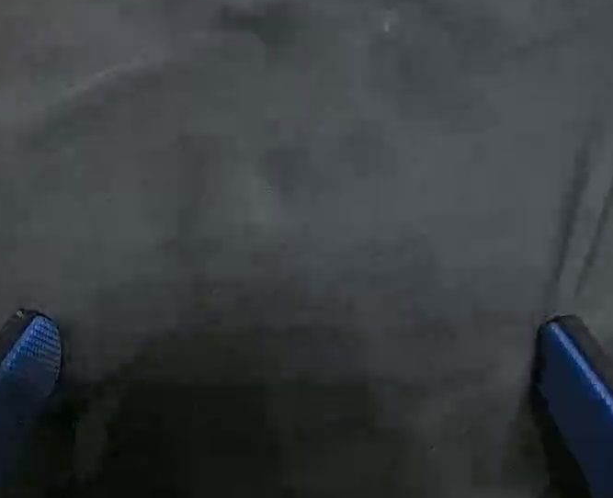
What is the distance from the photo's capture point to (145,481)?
0.365 feet

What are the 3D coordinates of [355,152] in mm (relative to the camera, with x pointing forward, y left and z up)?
(135, -12, 23)

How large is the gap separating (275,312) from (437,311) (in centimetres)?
3.5

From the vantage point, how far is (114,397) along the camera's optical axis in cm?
11.8

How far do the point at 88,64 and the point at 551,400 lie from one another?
0.148 meters

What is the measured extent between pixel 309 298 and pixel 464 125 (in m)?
0.058

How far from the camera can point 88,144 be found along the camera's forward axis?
141 mm

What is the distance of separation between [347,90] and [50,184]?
0.267ft

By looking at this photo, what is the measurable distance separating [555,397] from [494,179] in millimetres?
53

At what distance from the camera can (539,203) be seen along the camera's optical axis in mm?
127

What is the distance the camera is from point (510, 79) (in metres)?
0.139

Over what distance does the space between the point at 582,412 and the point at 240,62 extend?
11.9 cm

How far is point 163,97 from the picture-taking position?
0.145m

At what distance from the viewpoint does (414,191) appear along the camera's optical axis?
0.131 m

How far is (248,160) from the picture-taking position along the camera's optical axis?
13.6 centimetres

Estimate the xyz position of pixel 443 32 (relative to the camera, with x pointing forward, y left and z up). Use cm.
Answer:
(14.5, -3.8, 5.9)

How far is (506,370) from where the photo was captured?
114 mm

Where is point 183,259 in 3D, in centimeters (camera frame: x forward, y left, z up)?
(12.9, 2.8, -0.3)
